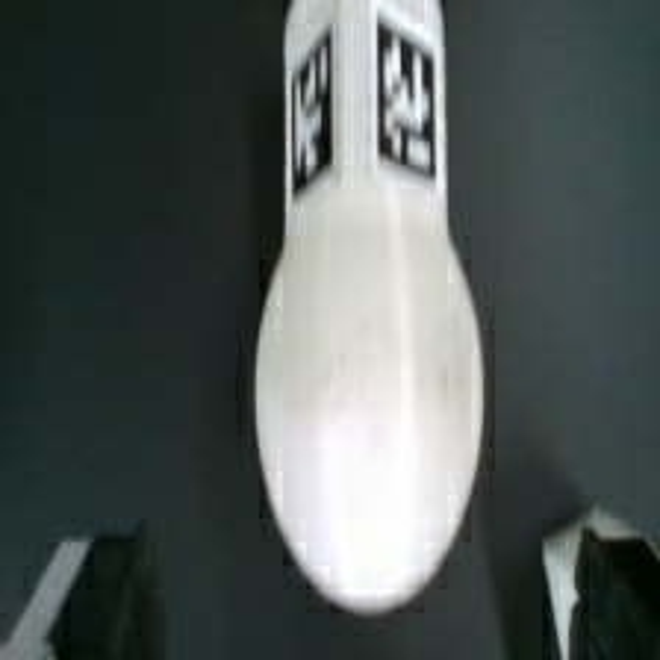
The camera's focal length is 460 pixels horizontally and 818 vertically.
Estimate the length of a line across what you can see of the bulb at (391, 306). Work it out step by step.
True size ~ 5.3 cm
Opposite edges: (266, 306), (472, 306)
Apparent size = 472 - 266 = 206 px
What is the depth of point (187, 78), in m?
0.158
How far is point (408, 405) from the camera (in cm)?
10.0
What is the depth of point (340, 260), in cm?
10.7
